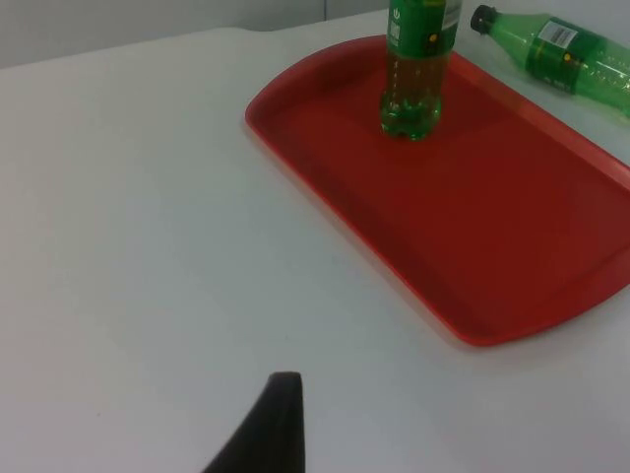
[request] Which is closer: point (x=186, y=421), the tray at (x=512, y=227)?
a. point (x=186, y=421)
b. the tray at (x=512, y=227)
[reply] a
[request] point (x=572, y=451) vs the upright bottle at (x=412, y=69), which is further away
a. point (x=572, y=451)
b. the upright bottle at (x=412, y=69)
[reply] b
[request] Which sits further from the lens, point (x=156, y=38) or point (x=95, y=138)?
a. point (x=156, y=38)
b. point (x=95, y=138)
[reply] a
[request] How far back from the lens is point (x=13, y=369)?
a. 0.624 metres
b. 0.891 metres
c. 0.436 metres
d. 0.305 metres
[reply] c
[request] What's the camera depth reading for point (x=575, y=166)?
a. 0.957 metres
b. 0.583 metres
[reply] b
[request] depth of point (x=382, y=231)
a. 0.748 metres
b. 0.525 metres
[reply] b
